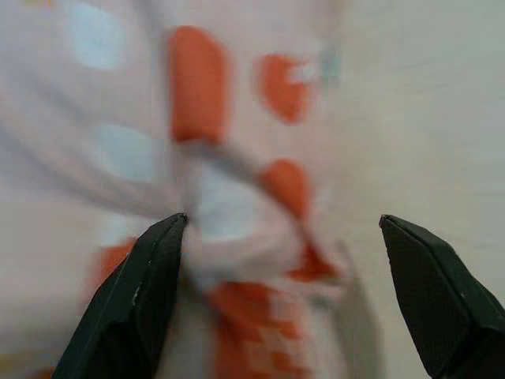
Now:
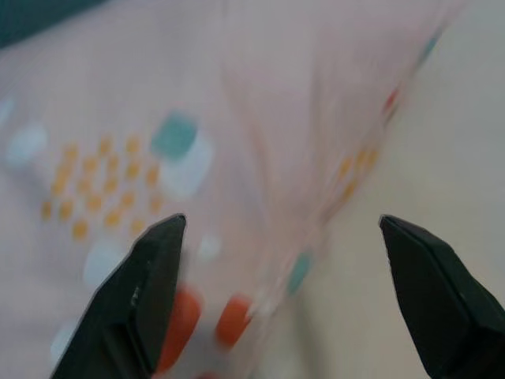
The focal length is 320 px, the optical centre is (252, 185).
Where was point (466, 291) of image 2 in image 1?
on the gripper
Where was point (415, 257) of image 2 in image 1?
on the gripper
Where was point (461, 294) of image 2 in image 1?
on the gripper
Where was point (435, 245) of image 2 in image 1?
on the gripper
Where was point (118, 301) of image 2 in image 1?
on the gripper
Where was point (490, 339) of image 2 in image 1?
on the gripper
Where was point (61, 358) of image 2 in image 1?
on the gripper
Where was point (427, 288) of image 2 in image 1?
on the gripper
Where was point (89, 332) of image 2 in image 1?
on the gripper
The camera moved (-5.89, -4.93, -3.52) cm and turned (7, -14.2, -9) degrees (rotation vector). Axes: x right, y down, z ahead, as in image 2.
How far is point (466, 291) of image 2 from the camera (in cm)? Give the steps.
In image 1: it moves with the camera, so can't triangulate
Depth by eye ~ 7.2 cm
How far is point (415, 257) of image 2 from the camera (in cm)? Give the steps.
In image 1: it moves with the camera, so can't triangulate
Depth by eye ~ 9.0 cm
